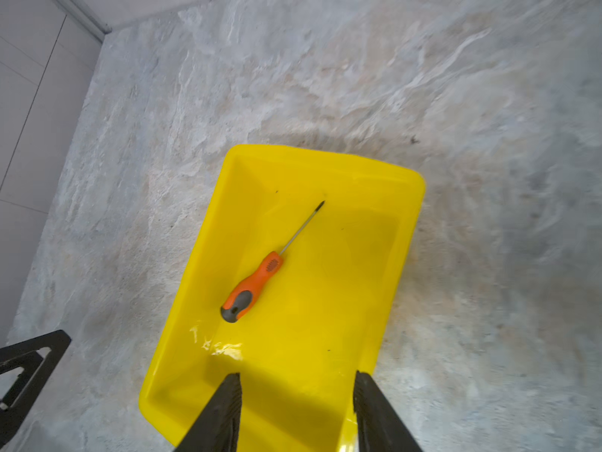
Question: Find the screwdriver. Give the pixel, then the depth in centimeters.
Answer: (x=257, y=281), 26.5 centimetres

Question: the depth at point (x=117, y=396), in centimeters? Number only.
Answer: 31.2

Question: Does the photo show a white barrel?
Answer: No.

